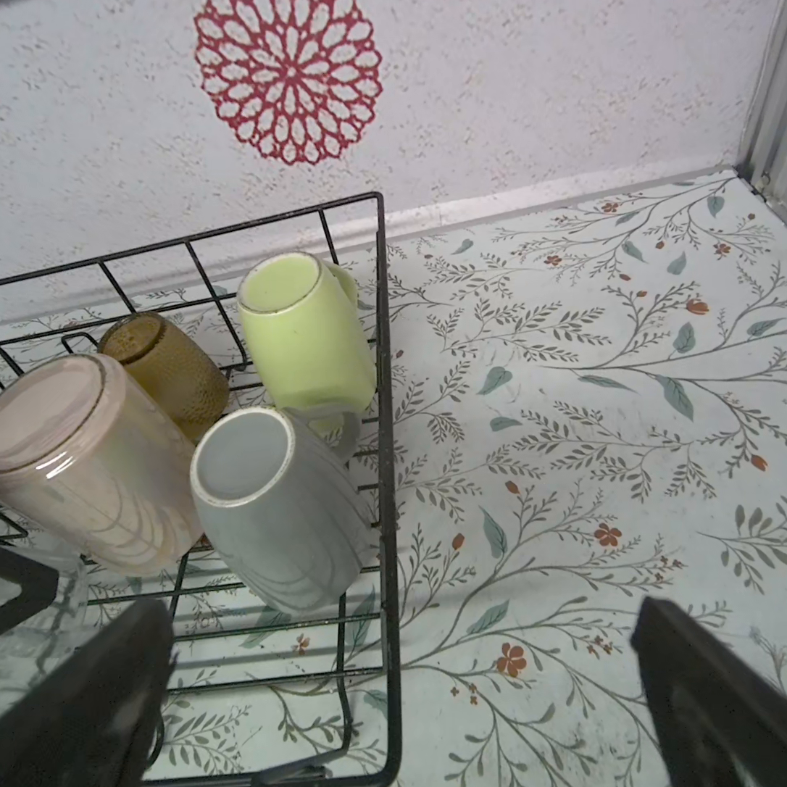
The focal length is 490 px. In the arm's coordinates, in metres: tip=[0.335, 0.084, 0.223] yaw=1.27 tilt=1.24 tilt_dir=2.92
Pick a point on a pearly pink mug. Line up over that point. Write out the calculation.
Pearly pink mug: pixel (76, 469)
Where the gripper would land: (500, 763)
Gap right in the image ~ -0.183 m
Gap up in the image ~ 0.099 m
Image right, in the arm's axes = (cos(yaw), sin(yaw)) = (cos(1.27), sin(1.27)) = (0.296, 0.955)
Image up, in the arm's axes = (-sin(yaw), cos(yaw)) = (-0.955, 0.296)
Move = gap right * image right + gap up * image up = -0.183 * (0.296, 0.955) + 0.099 * (-0.955, 0.296) = (-0.149, -0.145) m
Goal = tip + move = (0.335, 0.084) + (-0.149, -0.145) = (0.186, -0.061) m
Length of the move = sqrt((-0.149)**2 + (-0.145)**2) = 0.208 m
Lined up before moving (within 0.02 m)? 0.208 >= 0.02, so no
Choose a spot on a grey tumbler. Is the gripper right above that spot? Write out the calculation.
Grey tumbler: pixel (275, 515)
Where the gripper would land: (500, 763)
Gap right in the image ~ -0.081 m
Gap up in the image ~ 0.075 m
Image right, in the arm's axes = (cos(yaw), sin(yaw)) = (cos(1.27), sin(1.27)) = (0.296, 0.955)
Image up, in the arm's axes = (-sin(yaw), cos(yaw)) = (-0.955, 0.296)
Move = gap right * image right + gap up * image up = -0.081 * (0.296, 0.955) + 0.075 * (-0.955, 0.296) = (-0.096, -0.055) m
Goal = tip + move = (0.335, 0.084) + (-0.096, -0.055) = (0.239, 0.029) m
Length of the move = sqrt((-0.096)**2 + (-0.055)**2) = 0.111 m
Lined up (within 0.02 m)? 0.111 >= 0.02, so no
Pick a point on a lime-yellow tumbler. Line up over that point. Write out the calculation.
Lime-yellow tumbler: pixel (303, 341)
Where the gripper would land: (500, 763)
Gap right in the image ~ -0.086 m
Gap up in the image ~ 0.185 m
Image right, in the arm's axes = (cos(yaw), sin(yaw)) = (cos(1.27), sin(1.27)) = (0.296, 0.955)
Image up, in the arm's axes = (-sin(yaw), cos(yaw)) = (-0.955, 0.296)
Move = gap right * image right + gap up * image up = -0.086 * (0.296, 0.955) + 0.185 * (-0.955, 0.296) = (-0.202, -0.027) m
Goal = tip + move = (0.335, 0.084) + (-0.202, -0.027) = (0.133, 0.057) m
Length of the move = sqrt((-0.202)**2 + (-0.027)**2) = 0.204 m
Lined up before moving (within 0.02 m)? 0.204 >= 0.02, so no
